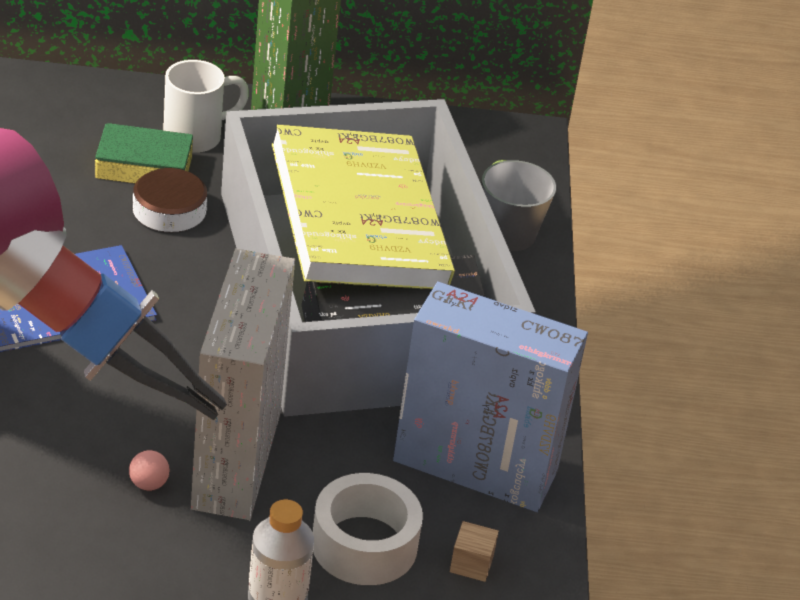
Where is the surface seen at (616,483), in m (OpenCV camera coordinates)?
(0.346, 0.293, 3.329)

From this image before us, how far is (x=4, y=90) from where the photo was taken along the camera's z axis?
257.4cm

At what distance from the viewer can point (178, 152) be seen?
96.91 inches

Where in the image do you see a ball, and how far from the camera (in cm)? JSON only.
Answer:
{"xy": [149, 470], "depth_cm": 206.6}

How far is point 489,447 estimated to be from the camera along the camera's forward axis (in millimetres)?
2096

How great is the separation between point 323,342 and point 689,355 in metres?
1.56

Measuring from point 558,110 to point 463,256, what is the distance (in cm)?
50.0

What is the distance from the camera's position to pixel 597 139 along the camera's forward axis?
4034mm

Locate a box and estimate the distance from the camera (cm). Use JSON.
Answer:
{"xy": [488, 395], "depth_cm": 205.4}

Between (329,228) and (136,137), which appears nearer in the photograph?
(329,228)

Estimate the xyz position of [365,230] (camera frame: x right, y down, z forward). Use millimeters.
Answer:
(-37, -75, 2244)

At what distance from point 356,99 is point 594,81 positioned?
1.62m

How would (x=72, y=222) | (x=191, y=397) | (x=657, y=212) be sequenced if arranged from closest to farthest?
(x=191, y=397)
(x=72, y=222)
(x=657, y=212)

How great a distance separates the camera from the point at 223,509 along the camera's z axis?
2070 mm

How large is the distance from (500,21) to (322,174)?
0.44 m

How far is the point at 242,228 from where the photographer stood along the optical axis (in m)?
2.35

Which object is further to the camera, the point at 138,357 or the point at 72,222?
the point at 72,222

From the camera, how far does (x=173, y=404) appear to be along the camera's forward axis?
2.19 meters

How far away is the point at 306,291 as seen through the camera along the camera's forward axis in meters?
2.26
